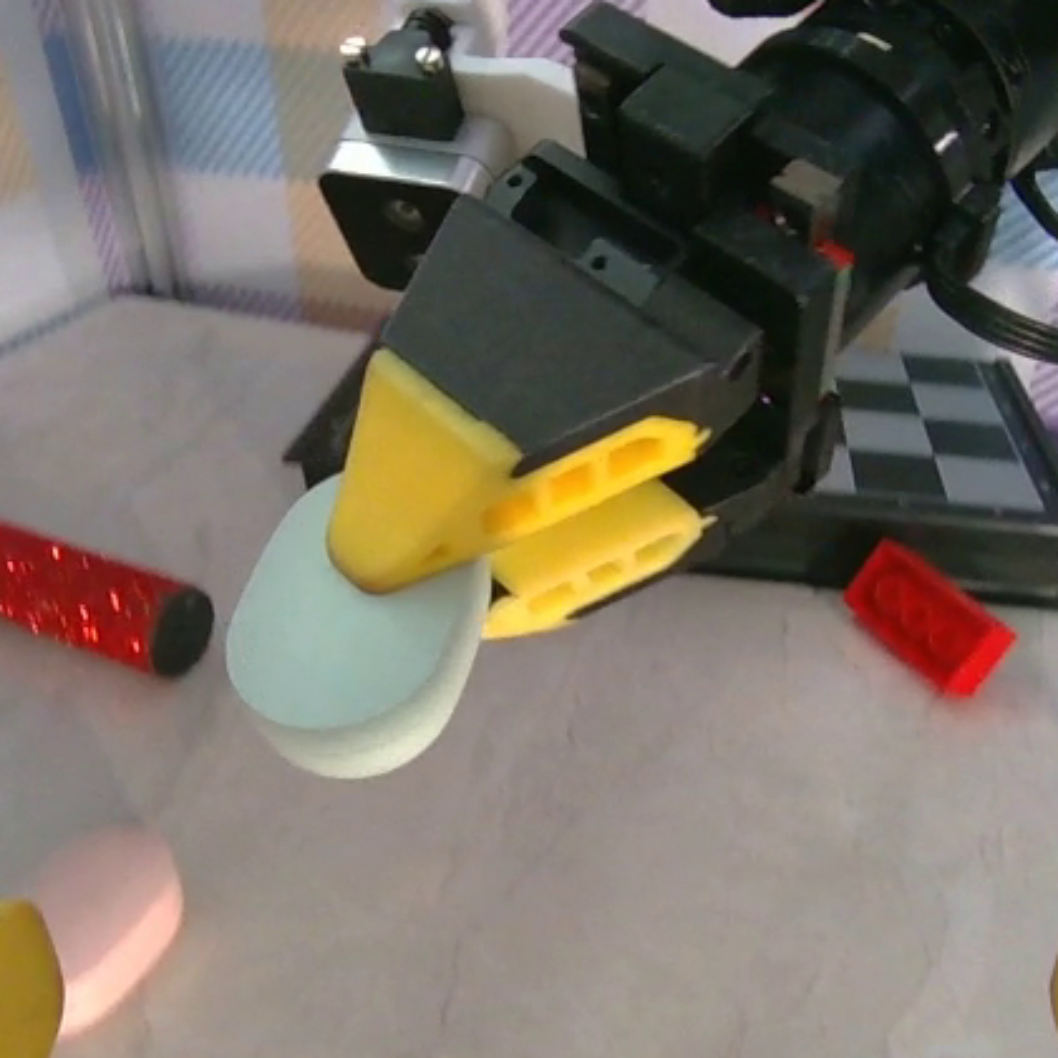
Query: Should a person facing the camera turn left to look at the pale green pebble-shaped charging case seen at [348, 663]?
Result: no
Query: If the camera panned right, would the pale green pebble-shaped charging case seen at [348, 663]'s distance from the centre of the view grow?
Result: yes
